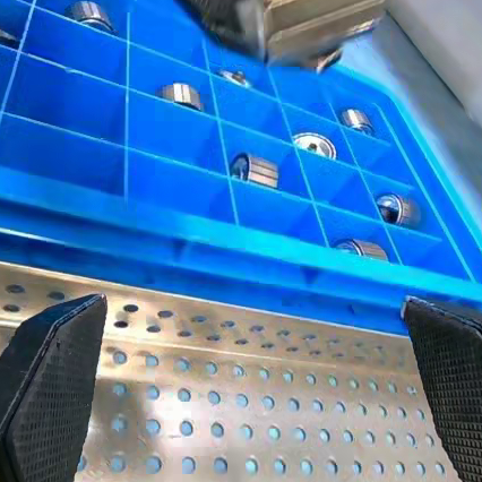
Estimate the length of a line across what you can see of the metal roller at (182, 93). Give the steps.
Real span: about 2.4 cm
Edge pixels: (163, 87), (200, 100)
Span in pixels = sqrt((200 - 163)^2 + (100 - 87)^2) = 39 px
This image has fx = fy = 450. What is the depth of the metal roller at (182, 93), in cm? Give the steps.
Distance from the camera = focal length * real span / span in pixels = 450 * 2.4 / 39 = 27.7 cm
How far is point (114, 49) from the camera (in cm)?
26.6
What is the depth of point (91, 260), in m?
0.172
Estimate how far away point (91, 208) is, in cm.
15.5
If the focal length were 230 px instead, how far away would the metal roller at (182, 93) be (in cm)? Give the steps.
Distance from the camera = focal length * real span / span in pixels = 230 * 2.4 / 39 = 14.2 cm
